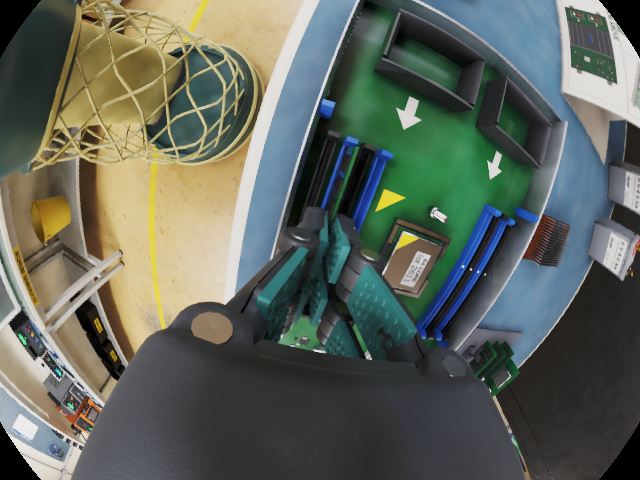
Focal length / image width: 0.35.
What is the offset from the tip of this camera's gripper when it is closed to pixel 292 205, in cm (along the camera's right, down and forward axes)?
(-2.0, -3.7, 3.5)

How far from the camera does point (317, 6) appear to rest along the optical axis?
0.102 meters

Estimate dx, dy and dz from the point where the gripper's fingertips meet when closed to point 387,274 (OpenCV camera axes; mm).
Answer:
(56, 17, 44)

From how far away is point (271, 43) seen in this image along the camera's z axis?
0.723 meters

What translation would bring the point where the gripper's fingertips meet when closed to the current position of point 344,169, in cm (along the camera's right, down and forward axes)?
(1.4, -4.9, -1.4)

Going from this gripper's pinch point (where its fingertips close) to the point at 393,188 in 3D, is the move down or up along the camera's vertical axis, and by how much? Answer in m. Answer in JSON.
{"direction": "up", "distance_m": 0.049}

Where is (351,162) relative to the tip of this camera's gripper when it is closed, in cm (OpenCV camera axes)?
(1.7, -5.1, -2.0)

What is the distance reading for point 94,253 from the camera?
1180 mm

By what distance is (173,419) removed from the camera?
0.056 feet

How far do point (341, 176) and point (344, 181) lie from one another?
0.016 meters

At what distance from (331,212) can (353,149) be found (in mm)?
37

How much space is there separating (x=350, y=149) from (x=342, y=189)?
28 mm

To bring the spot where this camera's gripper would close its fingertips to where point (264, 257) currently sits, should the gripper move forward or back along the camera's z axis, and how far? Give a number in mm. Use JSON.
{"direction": "forward", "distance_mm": 59}

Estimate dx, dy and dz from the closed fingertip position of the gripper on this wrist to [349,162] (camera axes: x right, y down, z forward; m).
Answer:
(0.016, -0.052, -0.018)

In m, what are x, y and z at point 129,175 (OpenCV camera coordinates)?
(-1.154, -0.391, 0.954)

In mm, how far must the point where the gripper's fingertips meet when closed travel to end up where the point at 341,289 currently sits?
39

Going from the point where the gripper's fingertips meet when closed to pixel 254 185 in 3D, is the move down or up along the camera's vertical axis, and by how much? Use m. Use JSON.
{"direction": "up", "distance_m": 0.053}

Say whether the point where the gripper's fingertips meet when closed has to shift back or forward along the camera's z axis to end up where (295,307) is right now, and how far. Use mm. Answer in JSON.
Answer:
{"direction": "back", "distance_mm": 33}

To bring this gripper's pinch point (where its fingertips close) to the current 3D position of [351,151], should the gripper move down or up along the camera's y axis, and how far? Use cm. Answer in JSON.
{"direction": "up", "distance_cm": 6.1}

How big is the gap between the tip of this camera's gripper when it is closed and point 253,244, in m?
0.078
